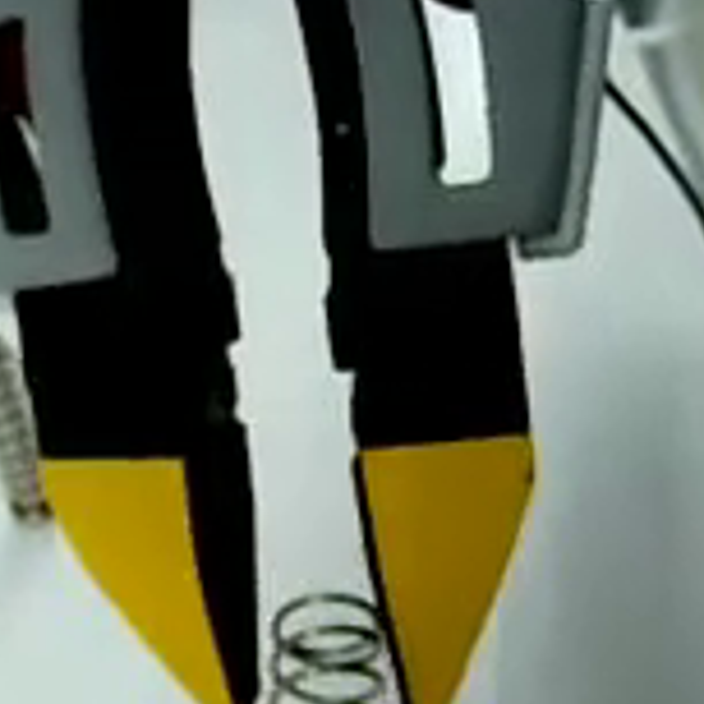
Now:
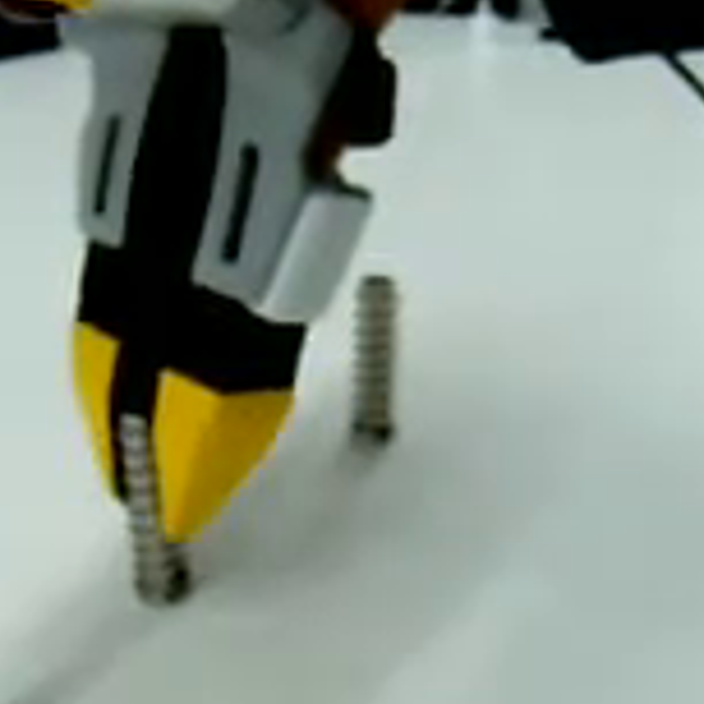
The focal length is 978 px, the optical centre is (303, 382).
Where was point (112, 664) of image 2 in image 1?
out of view
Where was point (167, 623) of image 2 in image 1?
out of view
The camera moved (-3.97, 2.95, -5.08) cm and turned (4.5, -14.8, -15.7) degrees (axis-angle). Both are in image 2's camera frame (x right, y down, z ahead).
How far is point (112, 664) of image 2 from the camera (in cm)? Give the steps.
Same point in image 1: out of view, so can't triangulate
Estimated depth ≈ 23.9 cm
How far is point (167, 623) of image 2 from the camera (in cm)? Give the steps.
Same point in image 1: out of view, so can't triangulate
Estimated depth ≈ 25.3 cm
